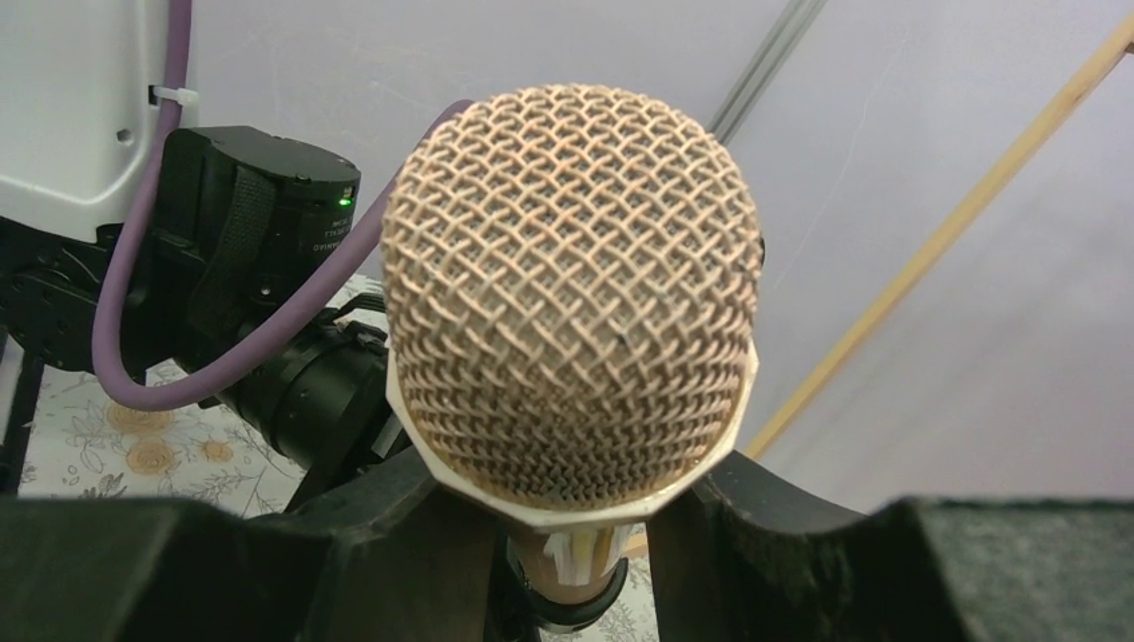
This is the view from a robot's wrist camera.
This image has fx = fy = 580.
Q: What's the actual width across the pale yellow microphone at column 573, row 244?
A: About 4.5 centimetres across.
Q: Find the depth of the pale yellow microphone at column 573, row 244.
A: Approximately 6.3 centimetres.
